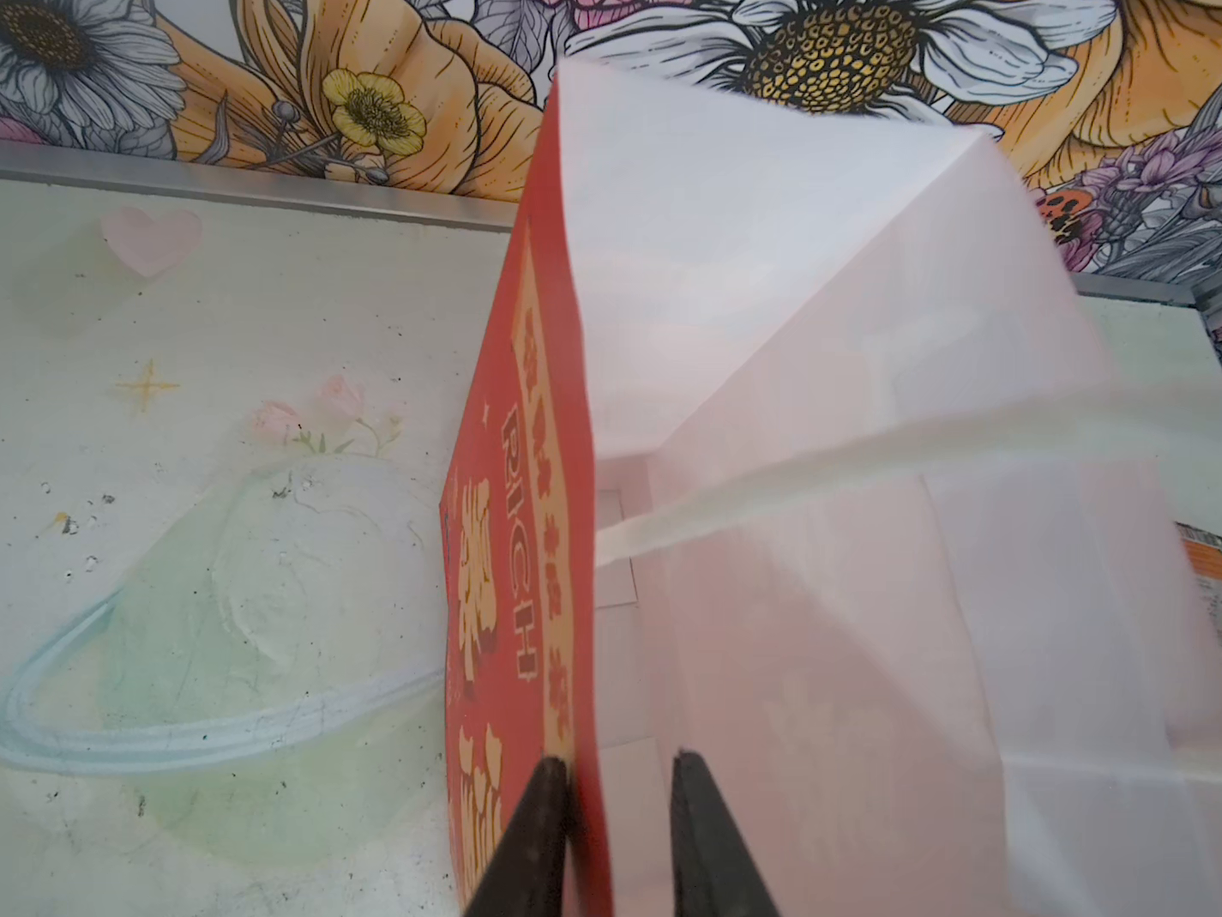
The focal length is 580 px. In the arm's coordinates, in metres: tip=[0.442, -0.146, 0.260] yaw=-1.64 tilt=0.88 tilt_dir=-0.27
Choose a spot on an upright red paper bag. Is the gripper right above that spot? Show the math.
Upright red paper bag: pixel (515, 592)
Where the gripper would land: (511, 742)
Gap right in the image ≈ -0.017 m
Gap up in the image ≈ 0.034 m
Image right, in the arm's axes = (cos(yaw), sin(yaw)) = (cos(-1.64), sin(-1.64)) = (-0.069, -0.998)
Image up, in the arm's axes = (-sin(yaw), cos(yaw)) = (0.998, -0.069)
Move = gap right * image right + gap up * image up = -0.017 * (-0.069, -0.998) + 0.034 * (0.998, -0.069) = (0.035, 0.015) m
New position = tip + move = (0.442, -0.146) + (0.035, 0.015) = (0.477, -0.131) m
Distance to move = sqrt(0.035^2 + 0.015^2) = 0.038 m
Lined up (within 0.02 m)? 0.038 >= 0.02, so no
